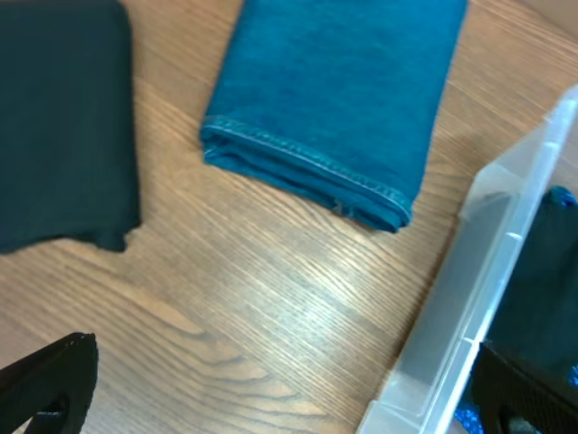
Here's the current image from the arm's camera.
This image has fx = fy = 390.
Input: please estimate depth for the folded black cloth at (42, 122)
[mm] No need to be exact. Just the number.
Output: 329
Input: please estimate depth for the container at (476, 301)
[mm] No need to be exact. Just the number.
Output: 259
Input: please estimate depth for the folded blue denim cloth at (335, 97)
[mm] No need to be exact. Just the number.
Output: 360
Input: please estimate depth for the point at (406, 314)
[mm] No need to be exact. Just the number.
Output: 383
